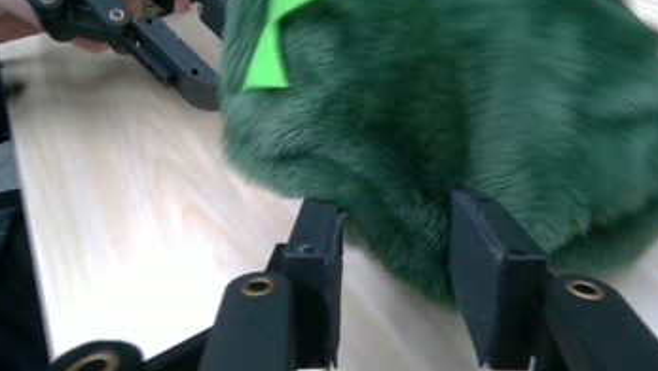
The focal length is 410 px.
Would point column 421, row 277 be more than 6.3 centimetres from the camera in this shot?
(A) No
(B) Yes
(B)
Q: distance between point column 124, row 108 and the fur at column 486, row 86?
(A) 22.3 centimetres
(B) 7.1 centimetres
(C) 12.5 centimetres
(A)
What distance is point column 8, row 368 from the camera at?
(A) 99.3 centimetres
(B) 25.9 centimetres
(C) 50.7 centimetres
(B)
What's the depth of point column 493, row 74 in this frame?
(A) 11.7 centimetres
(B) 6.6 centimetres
(A)
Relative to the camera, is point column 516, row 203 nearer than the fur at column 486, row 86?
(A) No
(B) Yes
(B)
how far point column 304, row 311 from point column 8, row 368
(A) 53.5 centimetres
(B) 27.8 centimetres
(B)
